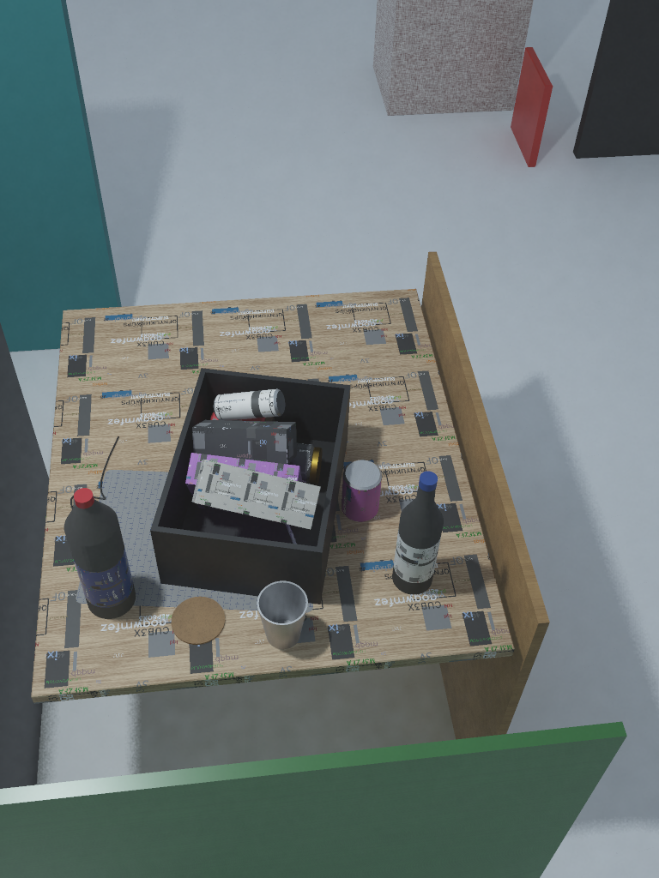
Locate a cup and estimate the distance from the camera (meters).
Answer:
(282,610), 1.738 meters

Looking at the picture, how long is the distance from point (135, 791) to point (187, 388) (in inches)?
42.30

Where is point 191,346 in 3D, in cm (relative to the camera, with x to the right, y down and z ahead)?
(-31.4, -21.1, 221.6)

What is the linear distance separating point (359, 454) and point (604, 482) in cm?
122.3

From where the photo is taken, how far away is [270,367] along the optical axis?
2.180 metres

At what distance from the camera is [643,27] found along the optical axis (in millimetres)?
3676

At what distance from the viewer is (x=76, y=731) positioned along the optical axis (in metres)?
2.403

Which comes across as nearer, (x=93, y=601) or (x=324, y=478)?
(x=93, y=601)

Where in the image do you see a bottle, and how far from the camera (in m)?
(99, 556), 1.606 m

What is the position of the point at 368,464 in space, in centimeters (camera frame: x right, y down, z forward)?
(7.5, 4.9, 186.2)

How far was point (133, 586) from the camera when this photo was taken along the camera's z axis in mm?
1759

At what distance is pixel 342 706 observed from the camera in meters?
2.463

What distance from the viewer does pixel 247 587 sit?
1.774m

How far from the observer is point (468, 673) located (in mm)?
2212

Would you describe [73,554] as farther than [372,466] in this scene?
No

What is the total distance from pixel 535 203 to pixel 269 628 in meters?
2.717

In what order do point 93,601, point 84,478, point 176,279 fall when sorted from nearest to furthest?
point 93,601 < point 84,478 < point 176,279

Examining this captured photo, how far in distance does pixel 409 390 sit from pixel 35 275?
4.806 ft

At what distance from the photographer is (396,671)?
2.531 m
